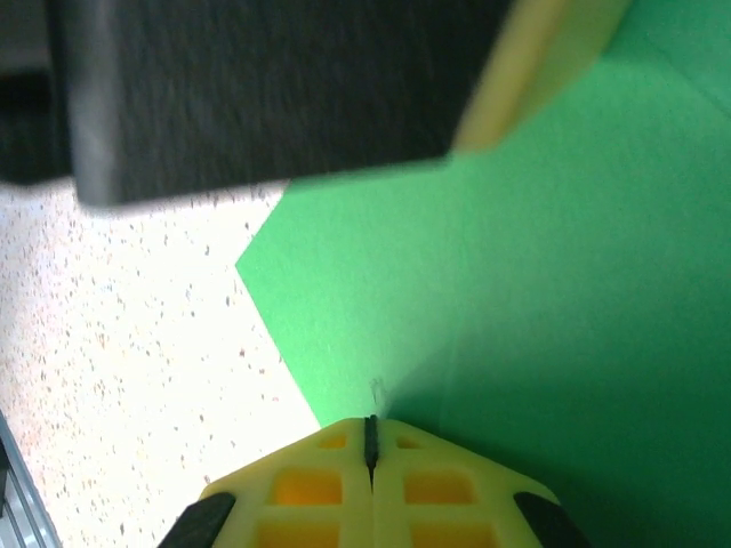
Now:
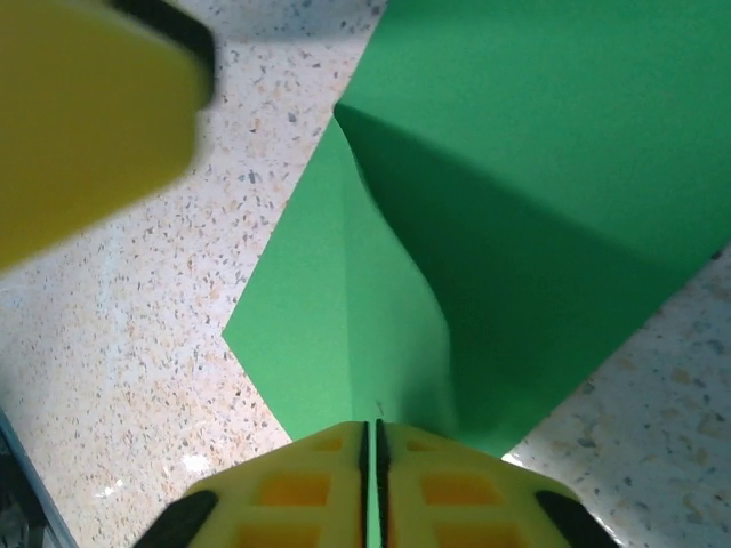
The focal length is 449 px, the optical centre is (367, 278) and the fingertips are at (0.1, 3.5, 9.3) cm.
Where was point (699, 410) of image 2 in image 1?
out of view
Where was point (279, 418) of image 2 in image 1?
[293, 373]
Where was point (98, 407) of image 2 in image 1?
[67, 347]
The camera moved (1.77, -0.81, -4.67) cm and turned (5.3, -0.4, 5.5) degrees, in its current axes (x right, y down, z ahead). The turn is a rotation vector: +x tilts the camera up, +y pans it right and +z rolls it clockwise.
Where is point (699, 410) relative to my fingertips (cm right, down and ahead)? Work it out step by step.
Same point in image 1: out of view, so can't triangulate
Depth by eye ≈ 8.2 cm
Right of the camera = (x - centre x) * depth / focal length = (699 - 367) * 8.2 / 449 = 6.1 cm
Down from the camera = (y - centre y) * depth / focal length = (410 - 278) * 8.2 / 449 = 2.4 cm
Offset = (right, down, depth) - fingertips = (6.1, 2.4, 8.2) - (0.1, 3.5, 9.3) = (6.0, -1.1, -1.1) cm
Between the fingers? no
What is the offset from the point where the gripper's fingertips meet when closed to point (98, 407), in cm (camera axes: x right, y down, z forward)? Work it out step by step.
Same point in image 1: (67, 347)
Lens distortion: small
Corrected for the turn = (67, 347) rotated by (-5.3, 0.4, -5.5) degrees = (75, 419)
Parallax in x = 75 - 98 = -23 px
Pixels from centre = 75 - 367 = -292 px
Depth = (focal length * move right - pixels from centre * move ahead) / parallax = (449 * 1.77 - (-292) * (-4.67)) / (-23) = (794.73 - 1363.64) / (-23) = -568.91 / (-23) = 24.7 cm
Right of the camera ≈ -15.0 cm
Down from the camera ≈ 7.1 cm
Offset = (right, down, depth) - fingertips = (-15.0, 7.1, 24.7) - (0.1, 3.5, 9.3) = (-15.1, 3.6, 15.4) cm
Between the fingers? no
